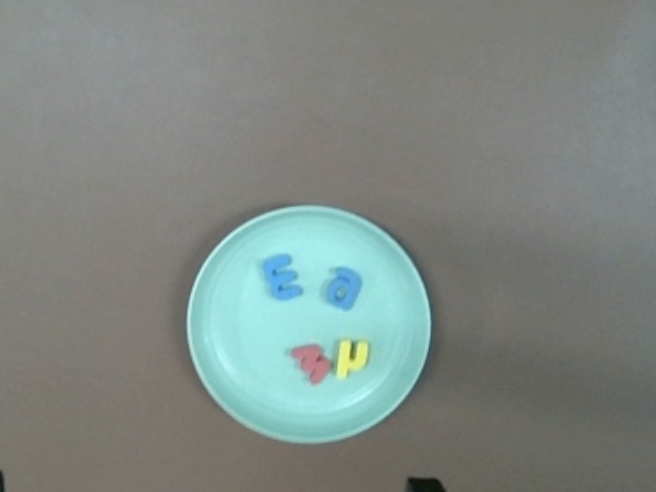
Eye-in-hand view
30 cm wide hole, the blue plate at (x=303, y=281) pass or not Yes.
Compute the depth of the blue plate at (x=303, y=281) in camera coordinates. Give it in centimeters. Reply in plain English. In this image, the depth of the blue plate at (x=303, y=281) is roughly 57.7 cm.
